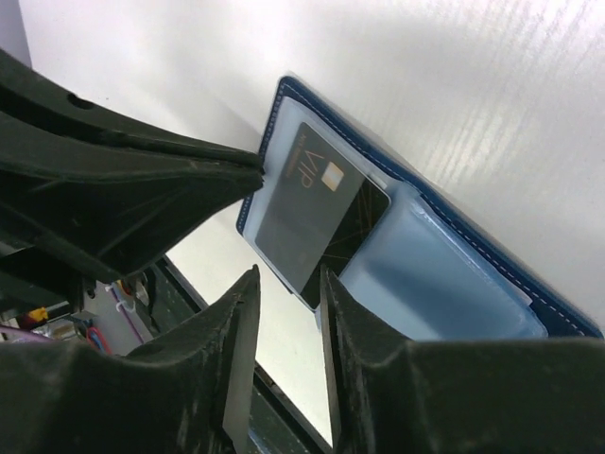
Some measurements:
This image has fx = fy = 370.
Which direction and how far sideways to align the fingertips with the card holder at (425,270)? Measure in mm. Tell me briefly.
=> 51 mm to the right, roughly.
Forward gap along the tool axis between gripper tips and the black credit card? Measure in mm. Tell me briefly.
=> 34 mm more.
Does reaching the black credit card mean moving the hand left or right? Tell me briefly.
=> From what I can see, right.
